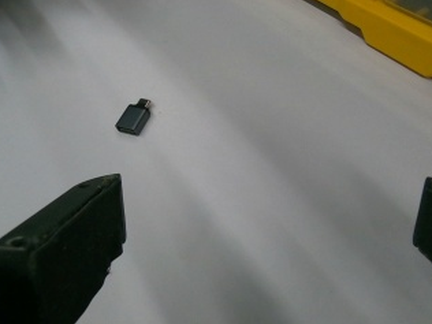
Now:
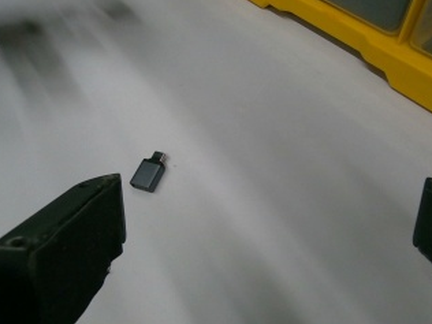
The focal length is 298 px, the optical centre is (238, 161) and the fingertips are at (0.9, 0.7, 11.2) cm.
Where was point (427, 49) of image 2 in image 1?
[400, 5]
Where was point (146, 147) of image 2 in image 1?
[131, 95]
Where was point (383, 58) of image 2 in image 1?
[361, 14]
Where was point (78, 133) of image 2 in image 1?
[64, 85]
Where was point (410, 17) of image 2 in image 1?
out of view
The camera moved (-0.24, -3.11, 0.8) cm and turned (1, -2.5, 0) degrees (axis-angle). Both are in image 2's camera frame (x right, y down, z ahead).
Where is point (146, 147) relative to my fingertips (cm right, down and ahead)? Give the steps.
Same point in image 1: (131, 95)
Lens distortion: small
With the camera's turn undone = (131, 95) rotated by (-1, 2.5, 0) degrees = (146, 101)
Shift in y = 101 - 147 = -46 px
Pixels from centre = 101 - 161 = -60 px
Depth = (focal length * move down - pixels from centre * move ahead) / shift = (298 * (-3.11) - (-60) * 0.8) / (-46) = (-926.78 - (-48)) / (-46) = -878.78 / (-46) = 19.1 cm
Right of the camera = (x - centre x) * depth / focal length = (146 - 238) * 19.1 / 298 = -5.9 cm
Down from the camera = (y - centre y) * depth / focal length = (147 - 161) * 19.1 / 298 = -0.9 cm
From the fingertips = (right, down, depth) - fingertips = (-5.9, -0.9, 19.1) - (0.9, 0.7, 11.2) = (-6.8, -1.6, 7.9) cm
Between the fingers? no
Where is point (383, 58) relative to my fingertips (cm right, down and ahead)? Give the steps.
Same point in image 1: (361, 14)
Lens distortion: small
With the camera's turn undone = (361, 14) rotated by (-1, 2.5, 0) degrees = (375, 18)
Shift in y = 18 - 58 = -40 px
Pixels from centre = 18 - 161 = -143 px
Depth = (focal length * move down - pixels from centre * move ahead) / shift = (298 * (-3.11) - (-143) * 0.8) / (-40) = (-926.78 - (-114.4)) / (-40) = -812.38 / (-40) = 20.3 cm
Right of the camera = (x - centre x) * depth / focal length = (383 - 238) * 20.3 / 298 = 9.9 cm
Down from the camera = (y - centre y) * depth / focal length = (58 - 161) * 20.3 / 298 = -7.0 cm
From the fingertips = (right, down, depth) - fingertips = (9.9, -7.0, 20.3) - (0.9, 0.7, 11.2) = (9.0, -7.7, 9.1) cm
Between the fingers? no
